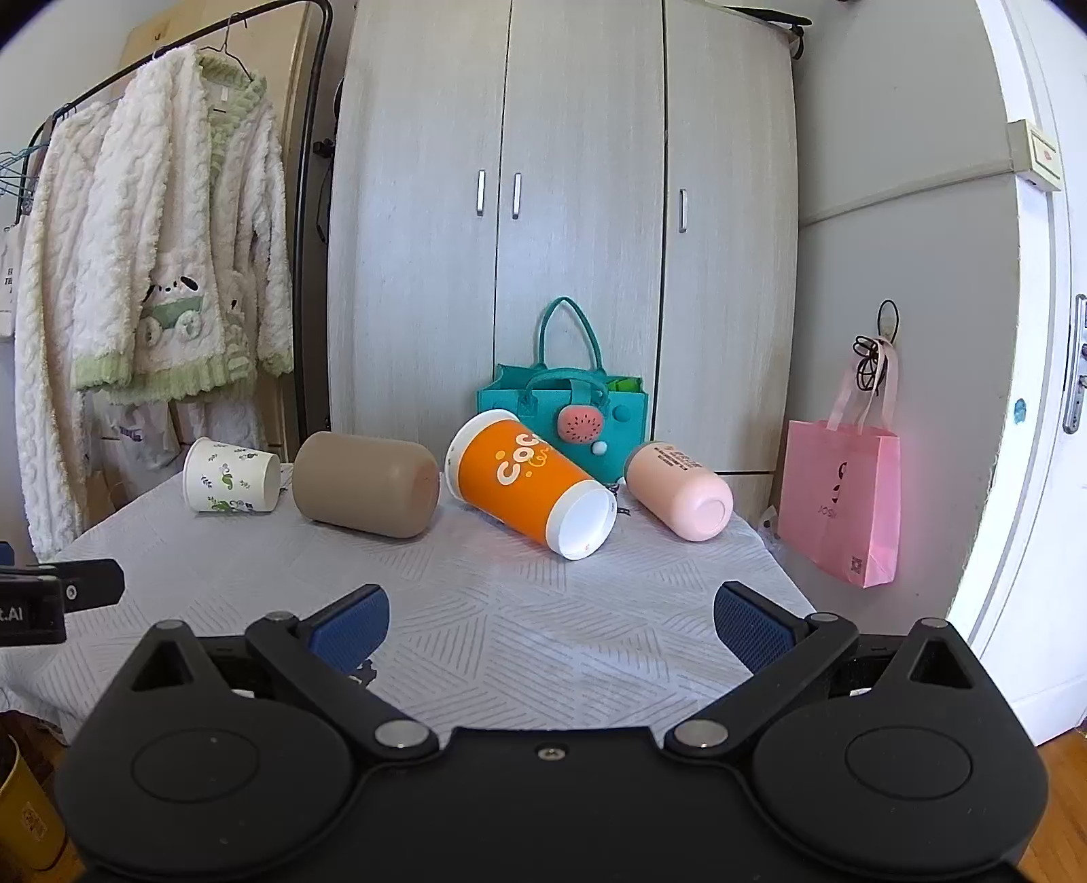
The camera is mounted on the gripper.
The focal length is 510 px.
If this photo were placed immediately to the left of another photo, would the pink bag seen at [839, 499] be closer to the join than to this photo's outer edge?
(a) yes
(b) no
a
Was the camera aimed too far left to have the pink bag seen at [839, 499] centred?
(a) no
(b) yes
b
